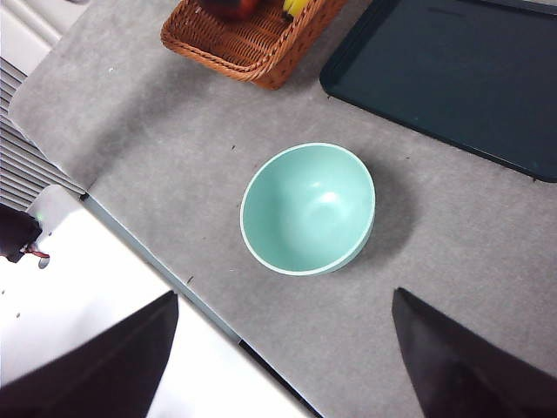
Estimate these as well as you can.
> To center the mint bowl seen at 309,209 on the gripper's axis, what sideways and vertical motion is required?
To line the gripper up with the mint bowl seen at 309,209 in its own frame, it should move 23 mm to the right and 65 mm down.
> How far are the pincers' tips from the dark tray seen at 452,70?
I estimate 345 mm.
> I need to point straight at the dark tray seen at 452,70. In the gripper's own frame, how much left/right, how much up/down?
Shift 161 mm to the right and 58 mm up.
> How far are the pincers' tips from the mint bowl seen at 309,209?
I estimate 255 mm.
